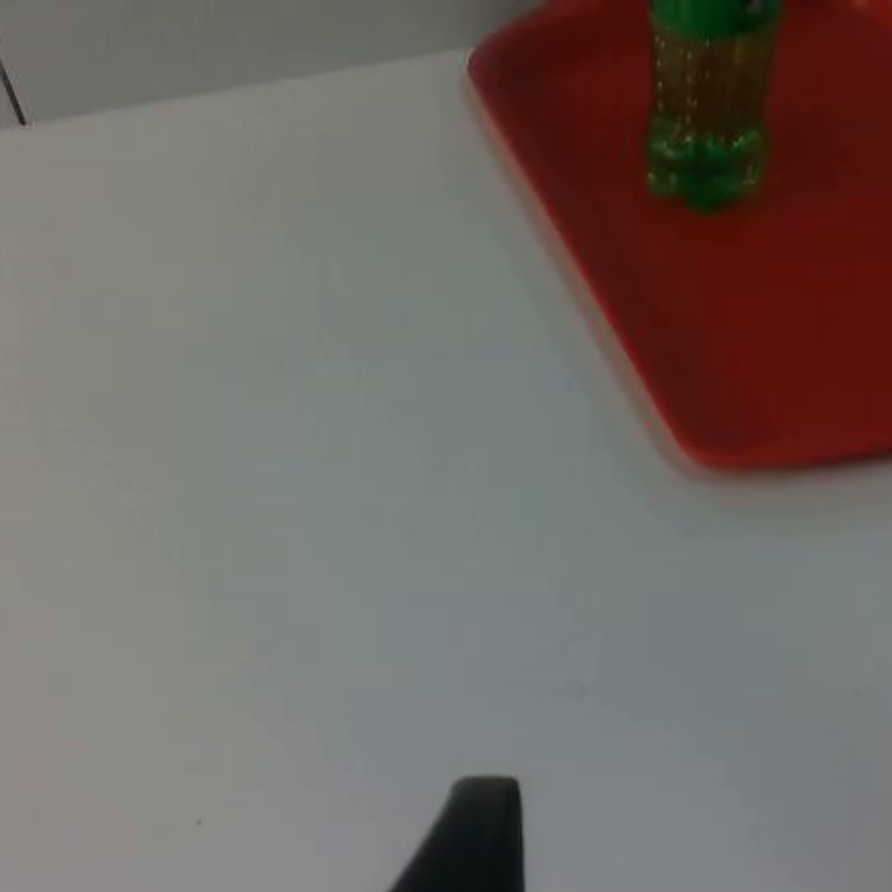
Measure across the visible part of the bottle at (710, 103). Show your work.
Real size ≈ 5.2 cm
Opposite edges: (653, 102), (764, 105)
Size in pixels = √((764 − 653)² + (105 − 102)²) = 111 px
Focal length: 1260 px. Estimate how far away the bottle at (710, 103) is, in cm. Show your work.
Depth = focal length × real size / size in pixels = 1260 × 5.2 / 111 = 59.0 cm
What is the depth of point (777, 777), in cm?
43.2
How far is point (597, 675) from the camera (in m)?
0.46
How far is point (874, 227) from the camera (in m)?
0.62
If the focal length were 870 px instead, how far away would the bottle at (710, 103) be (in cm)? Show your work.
Depth = focal length × real size / size in pixels = 870 × 5.2 / 111 = 40.8 cm
